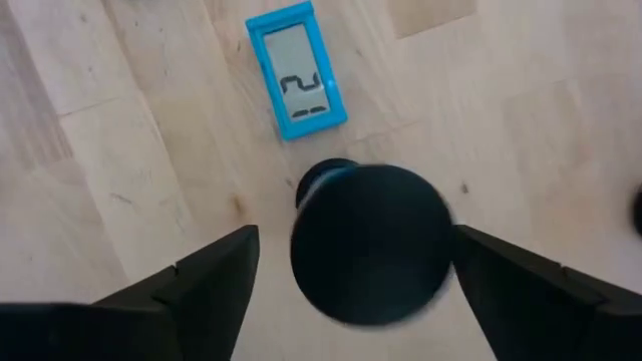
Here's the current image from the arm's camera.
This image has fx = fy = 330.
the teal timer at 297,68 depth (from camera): 7 in
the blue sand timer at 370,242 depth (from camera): 4 in
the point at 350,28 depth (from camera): 7 in
